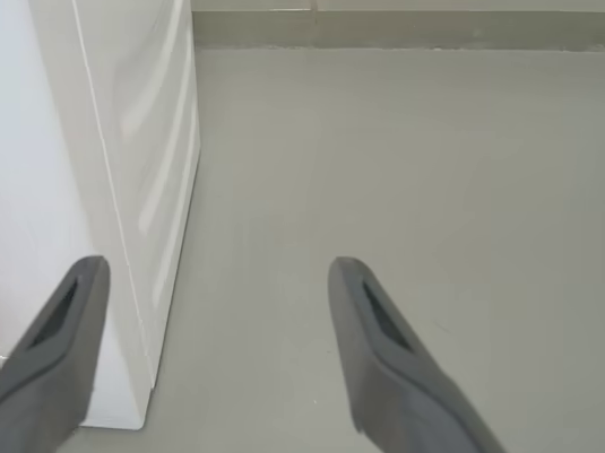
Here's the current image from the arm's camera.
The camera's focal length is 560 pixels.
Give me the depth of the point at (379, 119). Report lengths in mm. 921 mm
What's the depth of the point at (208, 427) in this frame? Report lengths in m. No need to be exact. 0.51 m
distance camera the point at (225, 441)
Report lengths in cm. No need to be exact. 50 cm
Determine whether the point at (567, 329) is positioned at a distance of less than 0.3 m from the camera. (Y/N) N
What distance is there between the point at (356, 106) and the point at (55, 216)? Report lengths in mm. 717 mm
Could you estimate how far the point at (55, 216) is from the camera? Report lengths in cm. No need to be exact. 29 cm
